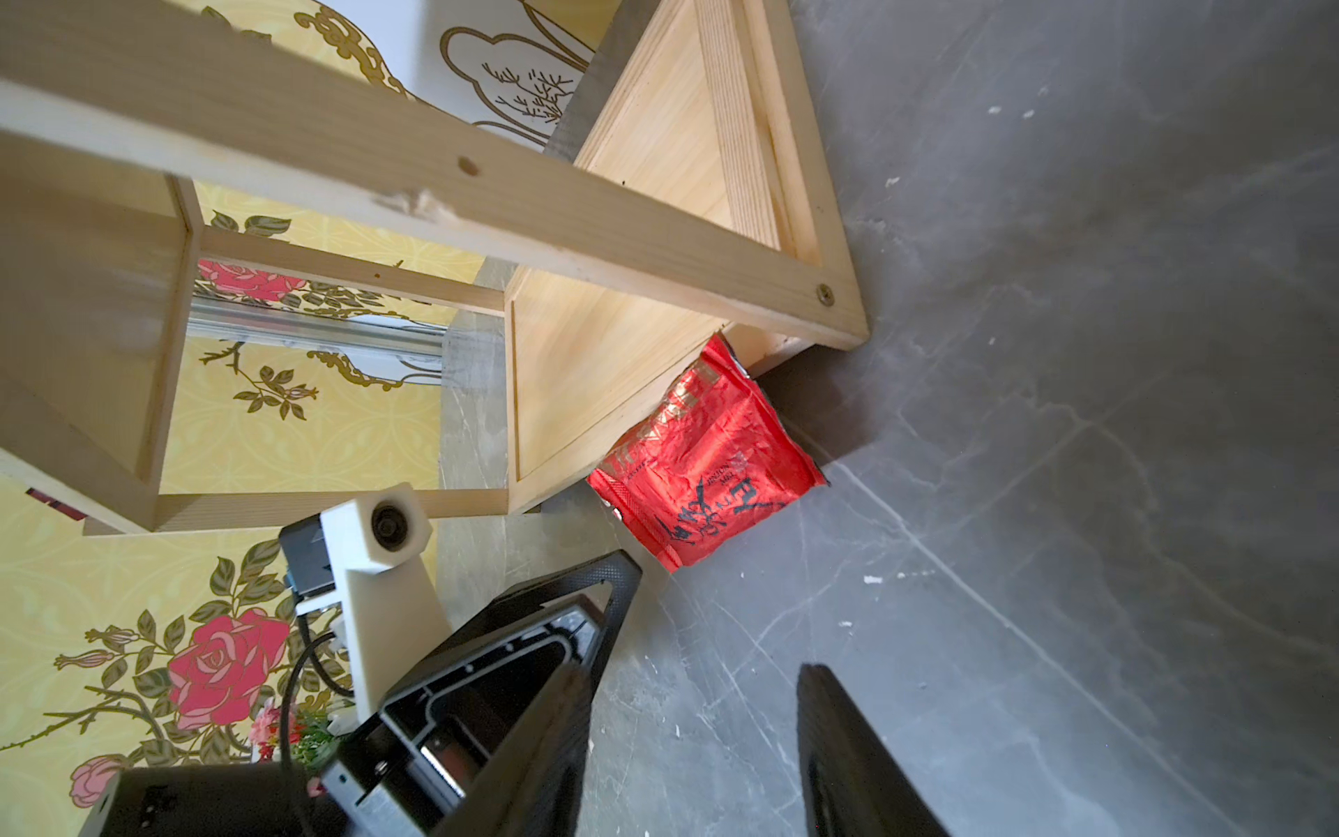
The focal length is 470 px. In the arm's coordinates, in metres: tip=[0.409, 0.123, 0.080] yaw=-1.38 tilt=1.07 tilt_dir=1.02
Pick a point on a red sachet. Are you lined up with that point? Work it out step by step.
Red sachet: pixel (708, 466)
Going straight down, the gripper lands at: (897, 632)
Gap right in the image ≈ -0.044 m
Gap up in the image ≈ 0.046 m
Image right, in the arm's axes = (cos(yaw), sin(yaw)) = (cos(-1.38), sin(-1.38)) = (0.190, -0.982)
Image up, in the arm's axes = (-sin(yaw), cos(yaw)) = (0.982, 0.190)
Move = gap right * image right + gap up * image up = -0.044 * (0.190, -0.982) + 0.046 * (0.982, 0.190) = (0.037, 0.052) m
New position = tip + move = (0.409, 0.123) + (0.037, 0.052) = (0.446, 0.175) m
Length of the move = sqrt(0.037^2 + 0.052^2) = 0.064 m
Lined up (within 0.02 m)? 0.064 >= 0.02, so no
